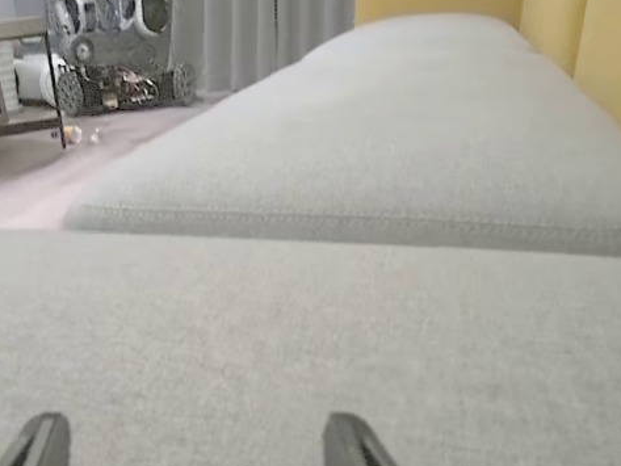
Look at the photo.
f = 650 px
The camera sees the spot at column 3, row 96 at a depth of 316.3 centimetres.
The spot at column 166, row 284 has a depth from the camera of 29.7 centimetres.
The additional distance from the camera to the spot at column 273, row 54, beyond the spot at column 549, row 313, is 347.5 centimetres.
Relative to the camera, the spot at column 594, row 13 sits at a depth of 134.9 centimetres.
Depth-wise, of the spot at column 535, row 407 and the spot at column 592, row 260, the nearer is the spot at column 535, row 407.
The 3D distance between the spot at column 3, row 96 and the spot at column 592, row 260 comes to 332.9 centimetres.
